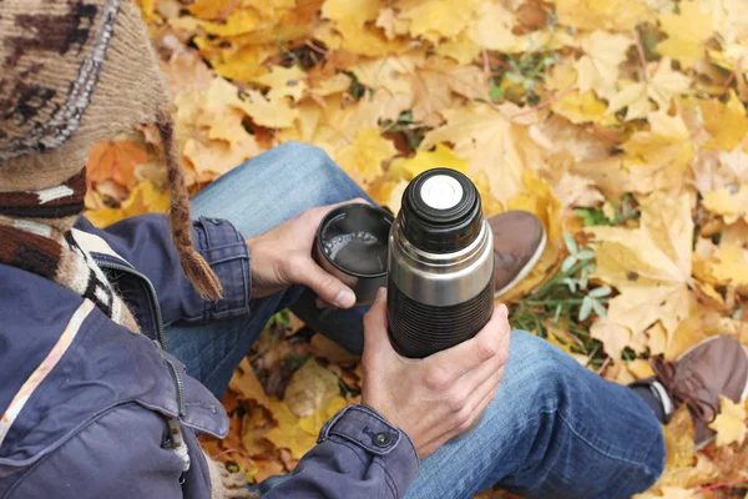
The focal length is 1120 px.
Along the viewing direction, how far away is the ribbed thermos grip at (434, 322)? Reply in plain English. Depth: 82.1 centimetres.
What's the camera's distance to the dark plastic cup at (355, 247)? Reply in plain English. Roughly 99.3 centimetres from the viewpoint.
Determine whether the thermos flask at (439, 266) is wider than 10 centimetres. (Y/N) N
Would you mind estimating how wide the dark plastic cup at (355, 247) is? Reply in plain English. Close to 6.6 centimetres.
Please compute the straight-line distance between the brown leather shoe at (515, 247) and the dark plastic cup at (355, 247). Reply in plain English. Best guess: 30.9 centimetres.
